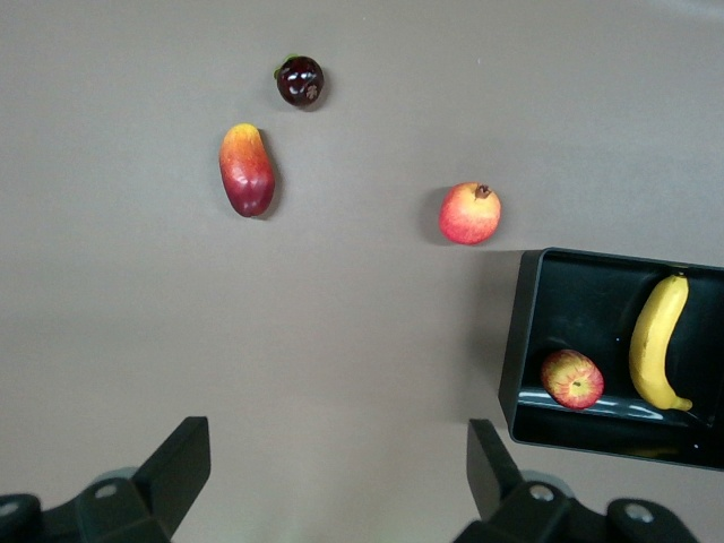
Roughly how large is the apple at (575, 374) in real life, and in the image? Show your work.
Actual size ≈ 7.0 cm
Edges: (553, 398), (591, 359)
Size in the image = √((591 − 553)² + (398 − 359)²) = 54 px
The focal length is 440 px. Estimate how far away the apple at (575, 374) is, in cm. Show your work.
Depth = focal length × actual size / size in the image = 440 × 7.0 / 54 = 57.0 cm
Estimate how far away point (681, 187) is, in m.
0.58
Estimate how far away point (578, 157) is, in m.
0.58
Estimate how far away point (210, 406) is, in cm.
66.6
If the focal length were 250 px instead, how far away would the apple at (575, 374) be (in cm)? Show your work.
Depth = focal length × actual size / size in the image = 250 × 7.0 / 54 = 32.4 cm
